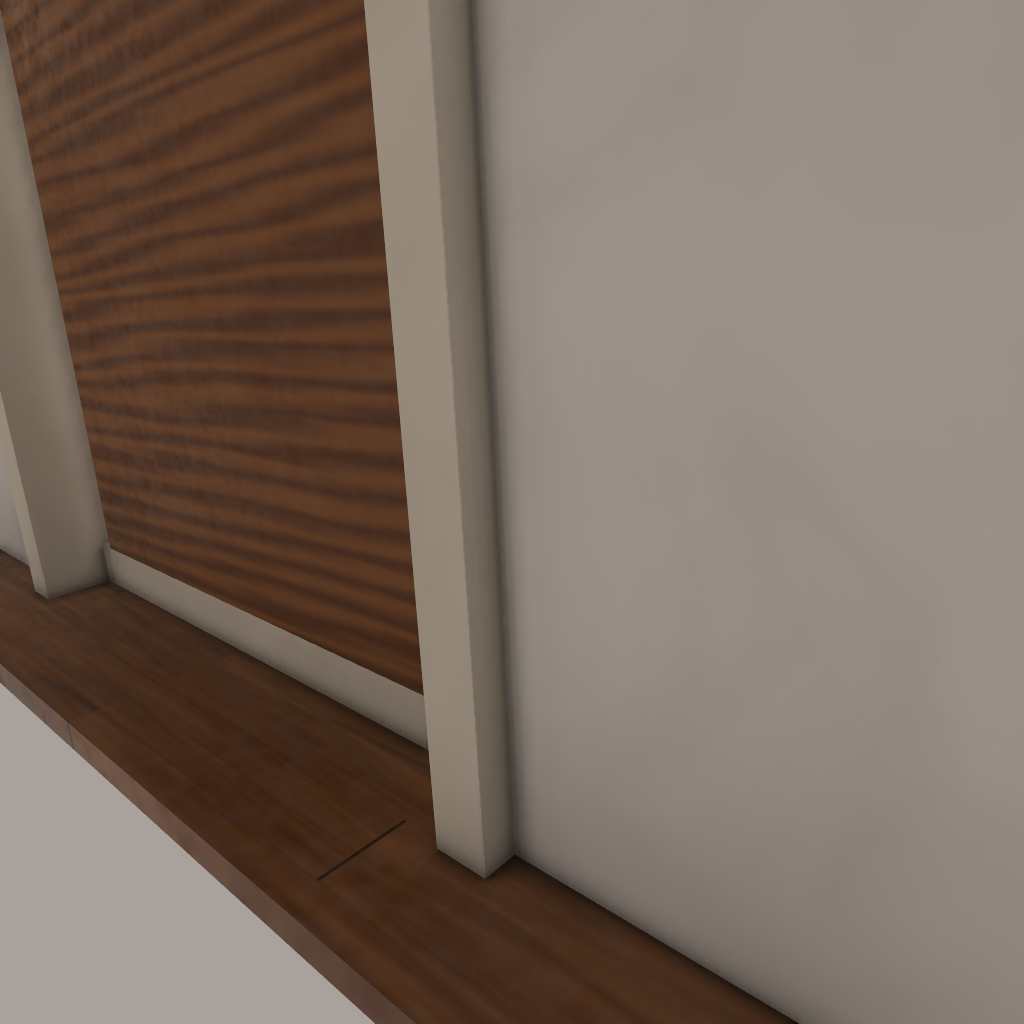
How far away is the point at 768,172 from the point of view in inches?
21.98

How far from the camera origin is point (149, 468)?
1.551 meters

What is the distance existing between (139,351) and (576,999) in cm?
124.3

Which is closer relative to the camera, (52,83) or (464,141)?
(464,141)

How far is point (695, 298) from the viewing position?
2.029ft

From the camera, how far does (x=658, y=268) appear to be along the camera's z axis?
63.3 cm

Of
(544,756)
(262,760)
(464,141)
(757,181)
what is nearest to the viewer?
(757,181)

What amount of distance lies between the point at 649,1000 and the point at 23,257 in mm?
1681

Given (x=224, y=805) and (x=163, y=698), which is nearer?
(x=224, y=805)

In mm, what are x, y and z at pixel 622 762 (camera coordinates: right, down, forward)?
(107, 243, 794)

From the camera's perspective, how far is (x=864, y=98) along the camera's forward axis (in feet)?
1.666

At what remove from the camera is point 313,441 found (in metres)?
1.156

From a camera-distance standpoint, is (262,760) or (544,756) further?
(262,760)

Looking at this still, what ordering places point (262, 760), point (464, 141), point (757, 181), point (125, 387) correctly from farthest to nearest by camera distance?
point (125, 387)
point (262, 760)
point (464, 141)
point (757, 181)

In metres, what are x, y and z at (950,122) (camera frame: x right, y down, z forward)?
(0.258, -0.229, 0.481)

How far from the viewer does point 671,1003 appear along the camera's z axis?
755mm

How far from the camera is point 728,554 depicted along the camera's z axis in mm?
656

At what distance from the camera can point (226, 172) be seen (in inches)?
44.57

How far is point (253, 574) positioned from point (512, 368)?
792 mm

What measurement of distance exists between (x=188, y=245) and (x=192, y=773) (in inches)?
30.68

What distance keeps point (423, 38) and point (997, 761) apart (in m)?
0.695

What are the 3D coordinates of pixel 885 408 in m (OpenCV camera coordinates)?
(0.249, -0.069, 0.546)

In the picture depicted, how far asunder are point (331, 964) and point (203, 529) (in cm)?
84.2
